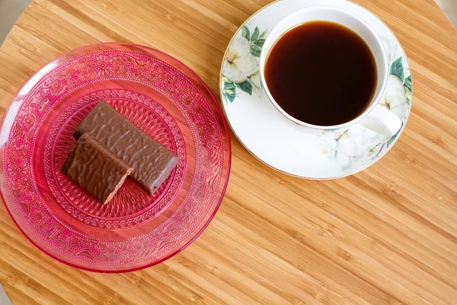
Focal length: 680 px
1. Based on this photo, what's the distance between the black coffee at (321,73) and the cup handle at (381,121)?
58 mm.
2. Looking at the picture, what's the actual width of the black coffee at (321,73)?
75 mm.
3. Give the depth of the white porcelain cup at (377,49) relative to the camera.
484 mm.
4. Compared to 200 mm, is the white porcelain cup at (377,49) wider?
No.
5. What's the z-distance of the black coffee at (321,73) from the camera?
499 mm.
